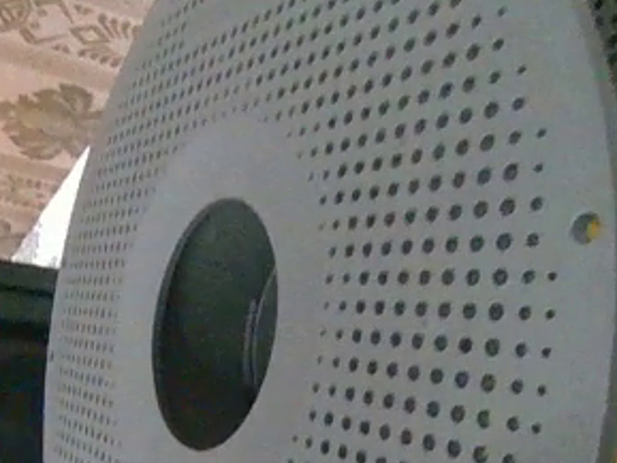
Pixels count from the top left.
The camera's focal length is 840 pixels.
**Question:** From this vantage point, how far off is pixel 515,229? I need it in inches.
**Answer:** About 4.5 in.

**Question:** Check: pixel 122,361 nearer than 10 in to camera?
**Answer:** Yep.

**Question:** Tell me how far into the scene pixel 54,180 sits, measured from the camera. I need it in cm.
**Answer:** About 49.0 cm.

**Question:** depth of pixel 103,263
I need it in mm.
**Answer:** About 221 mm.

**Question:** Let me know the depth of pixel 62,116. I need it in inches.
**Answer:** About 17.3 in.

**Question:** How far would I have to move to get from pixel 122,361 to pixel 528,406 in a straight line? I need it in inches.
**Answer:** About 4.8 in.

